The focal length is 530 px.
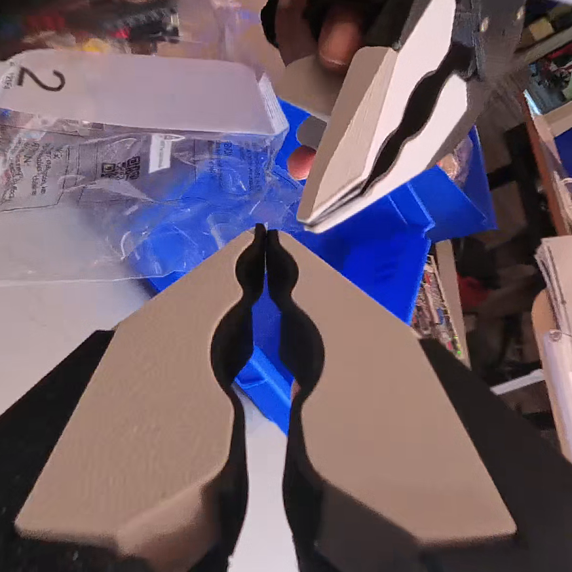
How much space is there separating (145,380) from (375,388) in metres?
0.037

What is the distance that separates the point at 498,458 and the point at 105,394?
5.9 cm

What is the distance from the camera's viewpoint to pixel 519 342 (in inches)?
107.76

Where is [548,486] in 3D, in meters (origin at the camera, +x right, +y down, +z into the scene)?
(0.034, 0.026, 0.070)

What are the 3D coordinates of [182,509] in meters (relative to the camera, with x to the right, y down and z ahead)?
(-0.013, 0.028, 0.067)

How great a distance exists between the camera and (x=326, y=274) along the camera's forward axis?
0.113m

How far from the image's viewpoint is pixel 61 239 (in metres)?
0.246

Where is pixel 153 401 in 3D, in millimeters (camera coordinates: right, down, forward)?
(-21, 18, 81)

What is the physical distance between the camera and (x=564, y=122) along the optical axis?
4.977 m

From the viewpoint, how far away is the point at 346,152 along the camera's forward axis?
0.182 m

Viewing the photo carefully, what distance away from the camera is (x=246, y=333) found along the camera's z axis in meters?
0.105

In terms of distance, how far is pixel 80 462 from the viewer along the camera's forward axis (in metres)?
0.071

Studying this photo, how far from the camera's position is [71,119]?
197 mm

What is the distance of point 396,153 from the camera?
0.198m
